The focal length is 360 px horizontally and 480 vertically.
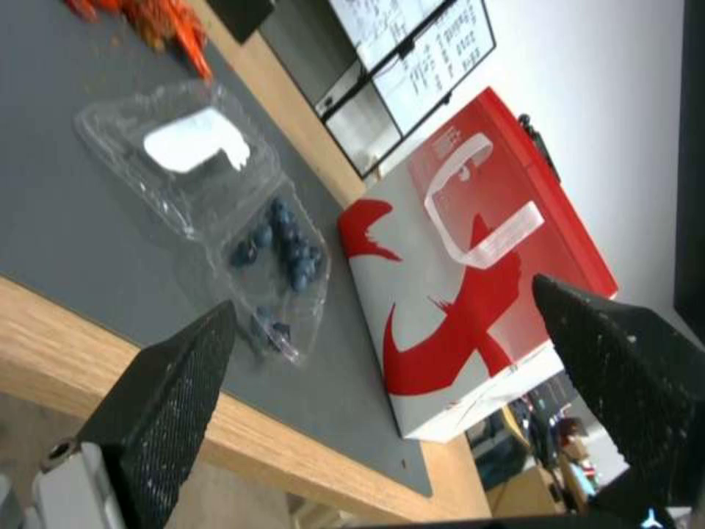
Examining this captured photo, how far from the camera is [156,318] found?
231 millimetres

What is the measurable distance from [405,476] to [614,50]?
320.1 cm

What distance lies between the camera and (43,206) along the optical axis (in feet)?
0.650

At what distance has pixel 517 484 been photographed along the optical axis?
1.523 metres

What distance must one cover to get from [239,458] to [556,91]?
10.653 ft

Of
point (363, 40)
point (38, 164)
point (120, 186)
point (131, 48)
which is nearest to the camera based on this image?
point (38, 164)

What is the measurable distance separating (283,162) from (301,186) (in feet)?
0.128

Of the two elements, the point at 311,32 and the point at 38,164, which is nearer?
the point at 38,164

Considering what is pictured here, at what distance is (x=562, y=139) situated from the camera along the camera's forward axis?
2965 mm

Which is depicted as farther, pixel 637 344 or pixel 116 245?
pixel 116 245

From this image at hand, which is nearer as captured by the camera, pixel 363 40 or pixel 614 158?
pixel 363 40

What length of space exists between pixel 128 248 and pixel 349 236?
381 millimetres

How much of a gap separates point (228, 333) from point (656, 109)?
12.342ft

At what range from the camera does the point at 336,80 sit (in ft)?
9.270

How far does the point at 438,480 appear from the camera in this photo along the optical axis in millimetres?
527

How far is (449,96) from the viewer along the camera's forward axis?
2.815 meters

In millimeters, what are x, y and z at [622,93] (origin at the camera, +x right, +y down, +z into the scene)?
(2141, -1022, 2744)

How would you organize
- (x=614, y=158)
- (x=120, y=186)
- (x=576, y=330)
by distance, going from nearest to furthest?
(x=576, y=330)
(x=120, y=186)
(x=614, y=158)

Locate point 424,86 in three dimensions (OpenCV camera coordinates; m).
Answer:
(0.589, -1.064, 2.778)

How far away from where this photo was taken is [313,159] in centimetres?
67.5

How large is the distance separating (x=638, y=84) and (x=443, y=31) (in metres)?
1.573

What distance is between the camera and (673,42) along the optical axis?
99.24 inches

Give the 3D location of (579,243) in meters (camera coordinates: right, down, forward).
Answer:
(0.261, -0.021, 0.399)
